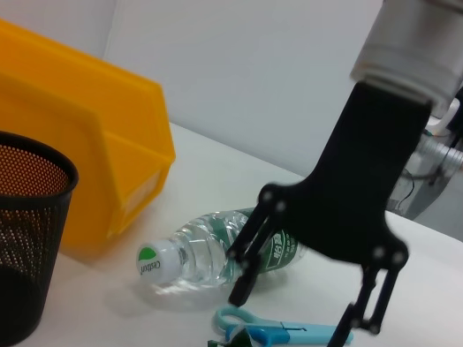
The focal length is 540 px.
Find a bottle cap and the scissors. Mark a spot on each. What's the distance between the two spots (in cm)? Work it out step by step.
Bottle cap: pixel (158, 260), depth ≈ 38.4 cm
Scissors: pixel (269, 331), depth ≈ 39.7 cm
Difference in the image plane ≈ 9.7 cm
Depth difference = 39.7 - 38.4 = 1.3 cm
Distance = sqrt(difference in the image plane^2 + depth difference^2) = sqrt(9.7^2 + 1.3^2) = 9.8 cm
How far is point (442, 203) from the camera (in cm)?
189.4
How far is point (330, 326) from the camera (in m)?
0.44
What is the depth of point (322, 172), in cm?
29.7
